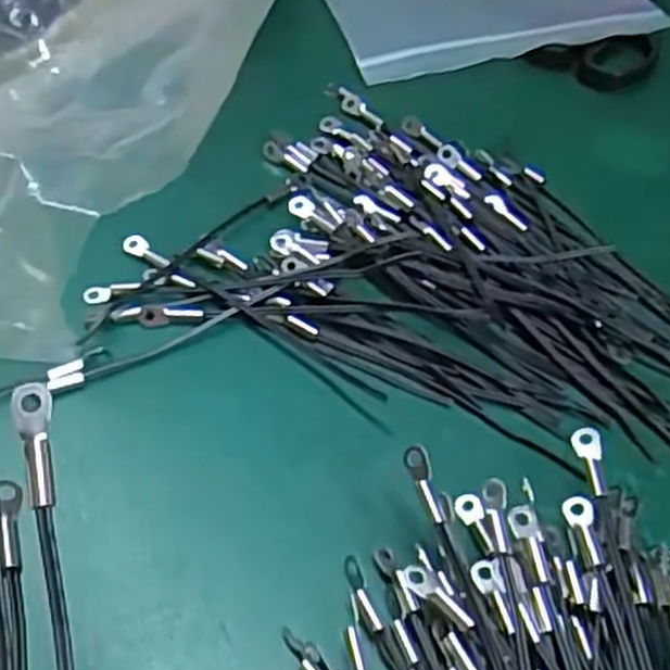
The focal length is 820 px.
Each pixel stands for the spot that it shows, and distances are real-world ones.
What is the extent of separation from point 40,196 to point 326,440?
123mm

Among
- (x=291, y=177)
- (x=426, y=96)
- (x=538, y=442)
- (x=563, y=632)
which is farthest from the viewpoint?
(x=426, y=96)

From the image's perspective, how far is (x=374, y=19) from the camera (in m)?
0.410

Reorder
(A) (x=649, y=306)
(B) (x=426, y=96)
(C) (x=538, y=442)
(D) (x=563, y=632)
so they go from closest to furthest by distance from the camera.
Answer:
1. (D) (x=563, y=632)
2. (C) (x=538, y=442)
3. (A) (x=649, y=306)
4. (B) (x=426, y=96)

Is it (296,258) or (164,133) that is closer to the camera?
(164,133)

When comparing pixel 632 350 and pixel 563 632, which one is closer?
pixel 563 632

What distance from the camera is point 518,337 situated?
1.009ft

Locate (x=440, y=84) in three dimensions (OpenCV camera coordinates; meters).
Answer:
(0.048, -0.118, 0.395)

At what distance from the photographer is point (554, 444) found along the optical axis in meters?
0.283

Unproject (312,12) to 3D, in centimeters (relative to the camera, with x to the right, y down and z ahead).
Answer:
(-1.3, -17.0, 43.7)

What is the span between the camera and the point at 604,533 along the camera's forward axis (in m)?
0.245

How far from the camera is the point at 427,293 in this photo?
12.12 inches

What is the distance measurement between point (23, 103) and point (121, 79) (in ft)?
0.144

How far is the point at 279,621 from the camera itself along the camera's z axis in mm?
243

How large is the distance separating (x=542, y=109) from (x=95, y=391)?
0.241 m

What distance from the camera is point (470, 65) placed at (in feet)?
1.322

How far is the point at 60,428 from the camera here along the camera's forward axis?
0.276 metres

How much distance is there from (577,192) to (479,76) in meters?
0.081

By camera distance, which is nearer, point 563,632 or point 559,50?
point 563,632

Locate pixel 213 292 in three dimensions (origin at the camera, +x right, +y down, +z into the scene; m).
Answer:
(-0.046, -0.016, 0.309)

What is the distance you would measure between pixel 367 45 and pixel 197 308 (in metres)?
0.173

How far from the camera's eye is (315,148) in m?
0.368

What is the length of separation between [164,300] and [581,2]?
26.9 cm
